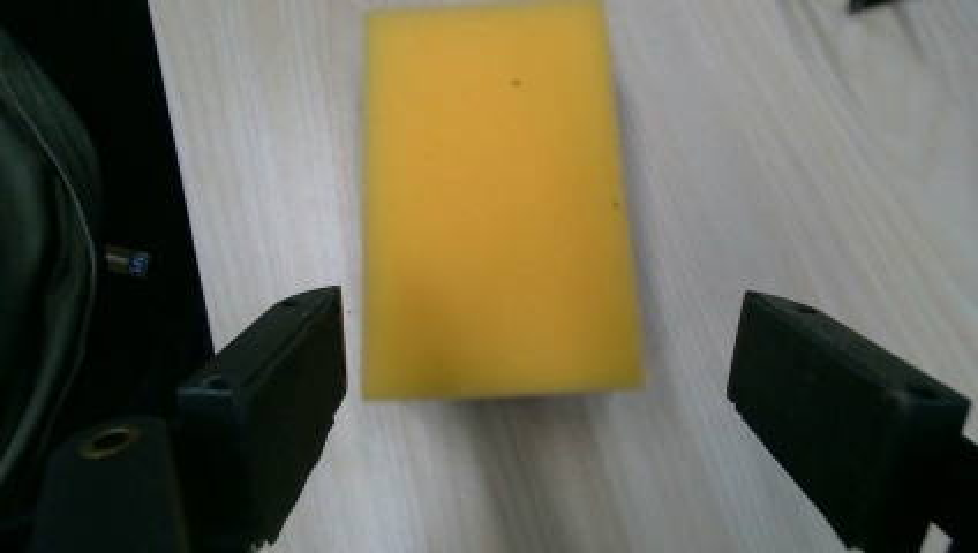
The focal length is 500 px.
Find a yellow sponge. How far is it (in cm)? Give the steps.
Pixel: (501, 305)
Endpoints: (364, 206), (622, 195)
Size in pixels = √((622 − 364)² + (206 − 195)²) = 258 px
Actual size ≈ 6.8 cm
Distance = focal length × actual size ÷ size in pixels = 500 × 6.8 ÷ 258 = 13.2 cm
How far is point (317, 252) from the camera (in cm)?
16.4
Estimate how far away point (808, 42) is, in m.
0.172
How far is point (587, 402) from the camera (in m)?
0.152
